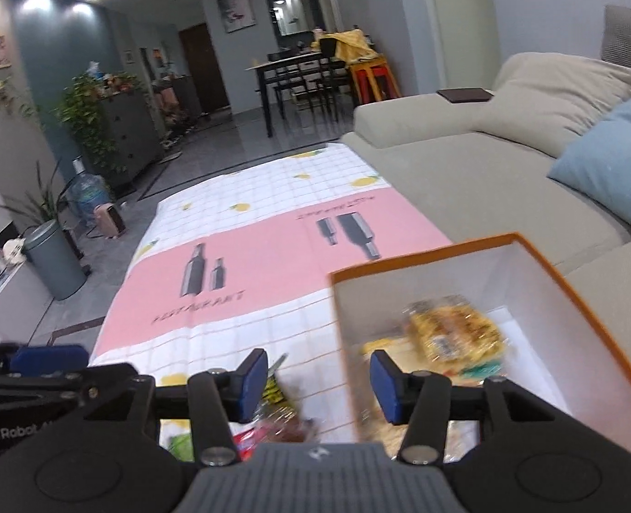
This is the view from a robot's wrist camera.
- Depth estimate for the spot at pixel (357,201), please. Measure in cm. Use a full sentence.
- The camera is separated from the spot at pixel (357,201) by 72 cm.
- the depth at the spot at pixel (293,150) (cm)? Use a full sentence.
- The image puts the spot at pixel (293,150) at a depth of 270 cm.
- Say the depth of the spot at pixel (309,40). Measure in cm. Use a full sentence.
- The camera is separated from the spot at pixel (309,40) by 436 cm.
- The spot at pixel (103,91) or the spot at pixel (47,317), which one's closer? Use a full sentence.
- Of the two, the spot at pixel (47,317) and the spot at pixel (103,91), the one nearest the camera is the spot at pixel (47,317).
